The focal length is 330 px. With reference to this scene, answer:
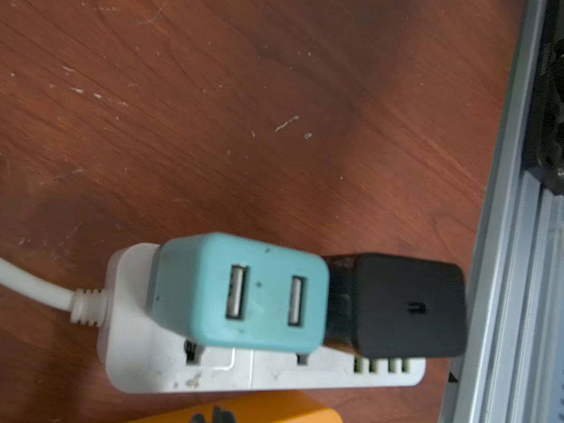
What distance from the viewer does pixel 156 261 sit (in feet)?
0.335

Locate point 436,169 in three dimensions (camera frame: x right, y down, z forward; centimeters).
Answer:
(10.4, -2.6, 26.1)

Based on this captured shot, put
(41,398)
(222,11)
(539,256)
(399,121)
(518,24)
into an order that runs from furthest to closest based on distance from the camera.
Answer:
1. (518,24)
2. (539,256)
3. (399,121)
4. (222,11)
5. (41,398)

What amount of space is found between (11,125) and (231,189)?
0.098m

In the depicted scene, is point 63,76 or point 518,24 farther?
point 518,24

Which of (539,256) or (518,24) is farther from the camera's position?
(518,24)

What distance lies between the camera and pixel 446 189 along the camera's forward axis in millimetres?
265

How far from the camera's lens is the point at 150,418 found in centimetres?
12.8

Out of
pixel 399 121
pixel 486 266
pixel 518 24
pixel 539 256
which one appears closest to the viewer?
pixel 399 121

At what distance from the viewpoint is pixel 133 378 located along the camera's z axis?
0.098 meters

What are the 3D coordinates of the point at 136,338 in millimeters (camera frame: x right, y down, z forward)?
(-48, 40, 100)

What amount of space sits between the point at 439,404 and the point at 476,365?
46 millimetres

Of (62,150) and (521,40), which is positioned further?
(521,40)

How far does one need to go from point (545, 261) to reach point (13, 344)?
0.384 m

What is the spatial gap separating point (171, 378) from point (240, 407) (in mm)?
52

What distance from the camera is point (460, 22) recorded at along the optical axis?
29.7cm

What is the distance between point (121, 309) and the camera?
9.8 centimetres

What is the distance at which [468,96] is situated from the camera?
29.3cm

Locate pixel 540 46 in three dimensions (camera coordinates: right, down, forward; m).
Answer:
(0.223, -0.136, 0.358)

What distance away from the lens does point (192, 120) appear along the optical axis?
6.17 inches

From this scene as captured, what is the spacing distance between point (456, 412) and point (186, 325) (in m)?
0.248

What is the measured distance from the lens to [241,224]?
0.545ft

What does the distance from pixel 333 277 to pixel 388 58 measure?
19.2 cm
